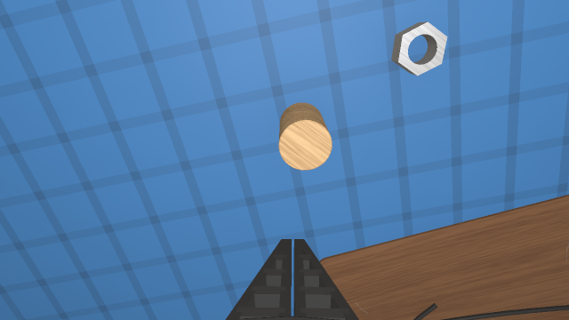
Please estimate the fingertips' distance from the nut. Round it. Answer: Approx. 20 centimeters
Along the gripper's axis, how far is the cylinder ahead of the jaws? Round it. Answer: Approx. 11 centimeters
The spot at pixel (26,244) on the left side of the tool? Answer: Yes
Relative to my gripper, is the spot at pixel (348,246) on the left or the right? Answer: Right
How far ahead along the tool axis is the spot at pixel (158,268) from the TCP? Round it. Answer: Approx. 16 centimeters
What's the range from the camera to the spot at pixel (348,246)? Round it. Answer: Approx. 32 centimeters
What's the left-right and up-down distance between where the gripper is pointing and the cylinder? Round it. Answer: Right by 1 centimeter / up by 1 centimeter
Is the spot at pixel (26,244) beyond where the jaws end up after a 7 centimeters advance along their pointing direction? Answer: Yes
